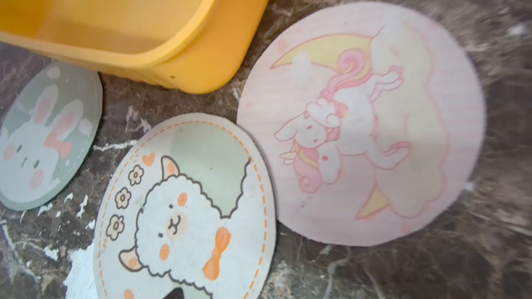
Question: If the image centre were the origin and the x-axis pointed right, would the alpaca coaster at <186, 226>'s x value be negative or positive?
Answer: Negative.

Question: To protect a centred gripper from the unicorn coaster at <360, 123>, on which side should a bumper pad go, left or right?
Answer: Right.

